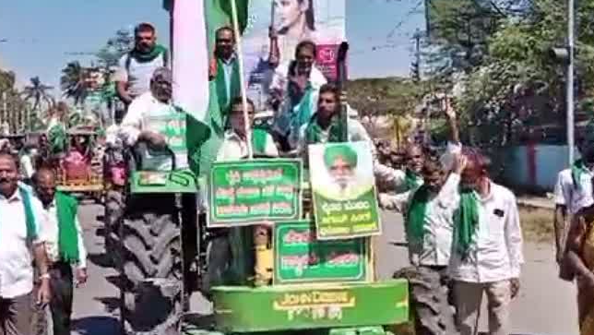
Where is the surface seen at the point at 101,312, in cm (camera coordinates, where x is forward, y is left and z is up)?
(1304, 214, -158)

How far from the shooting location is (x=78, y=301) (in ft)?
45.2

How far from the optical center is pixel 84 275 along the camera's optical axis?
9.53m

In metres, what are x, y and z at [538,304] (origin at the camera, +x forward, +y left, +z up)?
(13.24, -2.69, -1.52)

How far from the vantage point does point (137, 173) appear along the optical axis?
24.5ft

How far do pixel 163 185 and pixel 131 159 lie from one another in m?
0.90

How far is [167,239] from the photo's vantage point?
7.36 meters

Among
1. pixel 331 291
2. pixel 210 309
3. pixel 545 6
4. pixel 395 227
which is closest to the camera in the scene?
pixel 331 291

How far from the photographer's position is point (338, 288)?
642 centimetres

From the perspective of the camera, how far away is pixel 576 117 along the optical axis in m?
29.2

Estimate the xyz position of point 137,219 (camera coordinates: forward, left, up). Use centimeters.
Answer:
(744, 100, -32)

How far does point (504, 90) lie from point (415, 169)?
75.0 feet

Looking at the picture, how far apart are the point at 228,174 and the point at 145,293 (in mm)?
951

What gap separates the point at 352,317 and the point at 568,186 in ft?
12.5

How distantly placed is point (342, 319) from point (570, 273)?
82.0 inches

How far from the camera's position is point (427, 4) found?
32.9m

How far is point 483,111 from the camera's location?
33001 millimetres

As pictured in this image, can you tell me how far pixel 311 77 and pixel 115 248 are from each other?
2983 millimetres

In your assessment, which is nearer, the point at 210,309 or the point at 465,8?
the point at 210,309

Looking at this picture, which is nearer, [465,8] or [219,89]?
[219,89]

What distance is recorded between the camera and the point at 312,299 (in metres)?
6.38

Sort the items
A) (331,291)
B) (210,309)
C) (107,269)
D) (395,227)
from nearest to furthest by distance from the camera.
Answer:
(331,291), (210,309), (107,269), (395,227)

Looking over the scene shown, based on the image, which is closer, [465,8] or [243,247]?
[243,247]
